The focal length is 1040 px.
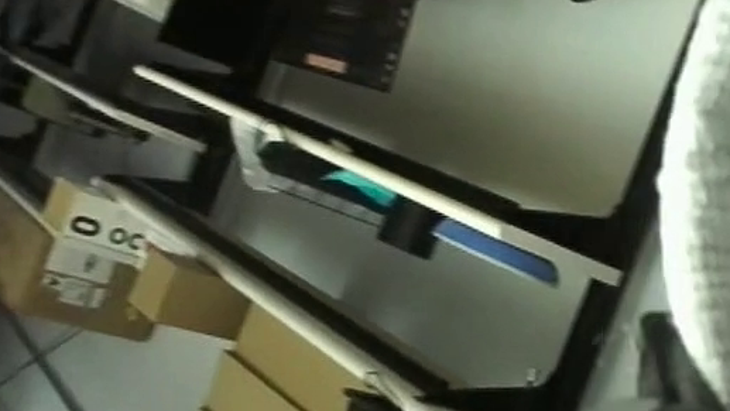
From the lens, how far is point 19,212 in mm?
3286

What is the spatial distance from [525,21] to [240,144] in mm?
698

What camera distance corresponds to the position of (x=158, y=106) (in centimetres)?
332.3

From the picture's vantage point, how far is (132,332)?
10.512 ft

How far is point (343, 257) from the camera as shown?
2.625 m

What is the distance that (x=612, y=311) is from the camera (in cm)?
177.5

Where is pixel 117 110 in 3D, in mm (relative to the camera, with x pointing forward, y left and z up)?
(3105, 699, 269)

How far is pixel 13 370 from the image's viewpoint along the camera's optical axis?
373.9 cm

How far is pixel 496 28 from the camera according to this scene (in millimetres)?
2398

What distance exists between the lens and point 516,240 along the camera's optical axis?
1790mm

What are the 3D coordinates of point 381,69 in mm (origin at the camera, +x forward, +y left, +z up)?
(2132, -38, 275)

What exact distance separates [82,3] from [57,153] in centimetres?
61.0

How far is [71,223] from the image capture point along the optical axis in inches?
109.97

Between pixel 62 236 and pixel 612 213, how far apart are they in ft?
5.183

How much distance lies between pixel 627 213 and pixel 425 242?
381mm

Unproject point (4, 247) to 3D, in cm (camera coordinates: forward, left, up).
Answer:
(329.1, 107.4, -13.2)

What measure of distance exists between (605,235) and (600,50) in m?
0.470
